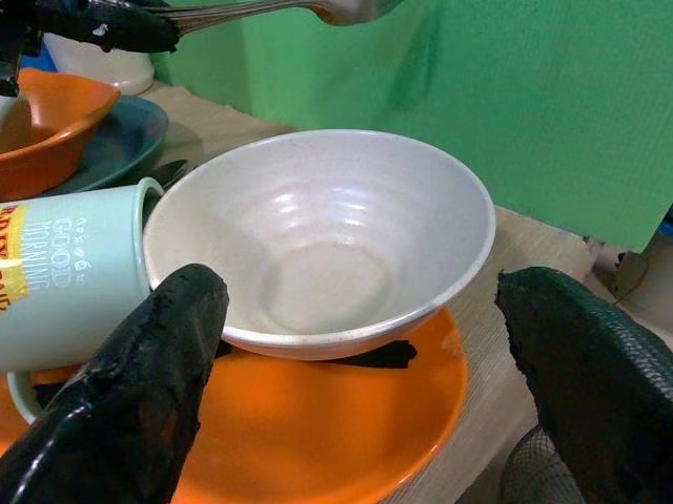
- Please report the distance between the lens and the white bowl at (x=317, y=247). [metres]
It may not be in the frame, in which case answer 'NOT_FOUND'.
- 0.235 m
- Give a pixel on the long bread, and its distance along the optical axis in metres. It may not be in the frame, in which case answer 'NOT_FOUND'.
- NOT_FOUND
